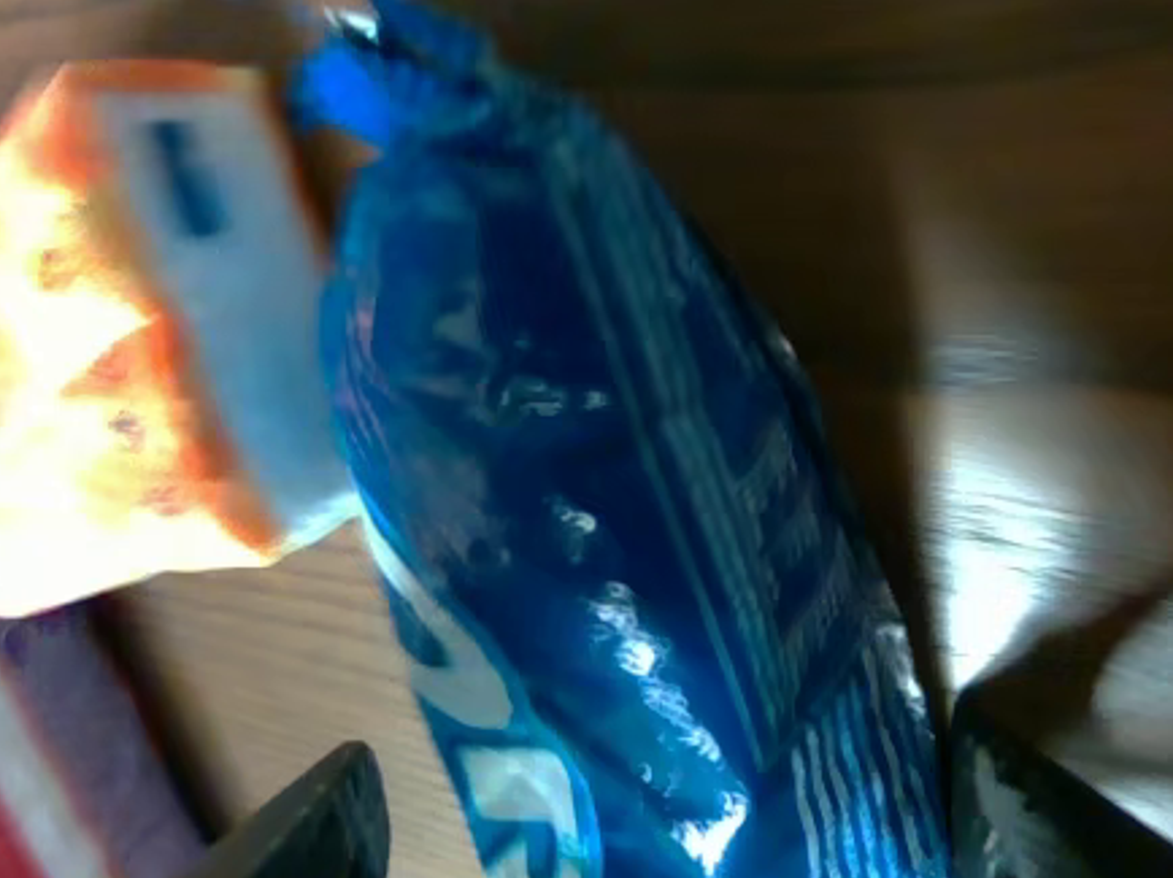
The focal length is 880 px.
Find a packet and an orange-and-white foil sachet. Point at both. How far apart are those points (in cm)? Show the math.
Packet: at (652, 630), depth ≈ 7.2 cm
Orange-and-white foil sachet: at (82, 322), depth ≈ 8.8 cm
Offset across the image ≈ 6.4 cm
Depth offset = 8.8 − 7.2 = 1.6 cm
Distance = √(offset across the image² + depth offset²) = √(6.4² + 1.6²) = 6.6 cm
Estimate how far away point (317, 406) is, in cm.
9.7
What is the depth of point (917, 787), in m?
0.085
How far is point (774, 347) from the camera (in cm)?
8.1
